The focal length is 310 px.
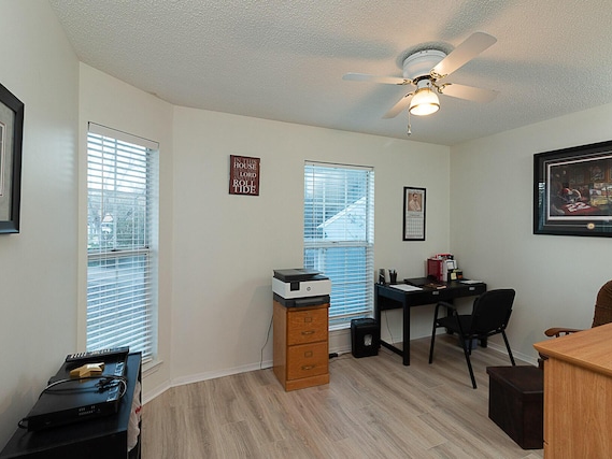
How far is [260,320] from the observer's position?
122 inches

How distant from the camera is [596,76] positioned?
2.15 metres

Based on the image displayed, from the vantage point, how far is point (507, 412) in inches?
81.9

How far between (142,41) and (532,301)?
400 cm

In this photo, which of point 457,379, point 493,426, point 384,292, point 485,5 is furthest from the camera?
point 384,292

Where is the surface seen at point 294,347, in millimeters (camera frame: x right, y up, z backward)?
(-103, -1036, -2709)

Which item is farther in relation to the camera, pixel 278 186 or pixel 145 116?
pixel 278 186

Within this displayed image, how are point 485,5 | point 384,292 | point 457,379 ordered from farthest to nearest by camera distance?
point 384,292, point 457,379, point 485,5

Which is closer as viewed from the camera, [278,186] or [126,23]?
[126,23]

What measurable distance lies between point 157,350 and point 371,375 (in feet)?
6.37

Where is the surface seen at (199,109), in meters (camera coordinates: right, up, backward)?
(-0.96, 1.09, -2.81)

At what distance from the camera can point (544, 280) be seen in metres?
3.08

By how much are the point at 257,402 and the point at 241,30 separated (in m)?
2.61

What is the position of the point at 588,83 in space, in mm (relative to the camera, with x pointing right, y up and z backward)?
(2060, 1064, -2243)

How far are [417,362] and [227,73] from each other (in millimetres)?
3194

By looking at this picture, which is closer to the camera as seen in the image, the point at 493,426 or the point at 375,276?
the point at 493,426

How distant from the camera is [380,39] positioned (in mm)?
1714

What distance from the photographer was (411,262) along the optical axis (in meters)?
3.89

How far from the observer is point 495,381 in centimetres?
219

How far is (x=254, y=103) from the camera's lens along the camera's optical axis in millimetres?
2682

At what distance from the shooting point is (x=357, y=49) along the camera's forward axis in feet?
5.99

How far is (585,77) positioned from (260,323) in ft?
10.7

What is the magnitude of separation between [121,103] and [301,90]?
1.33 m
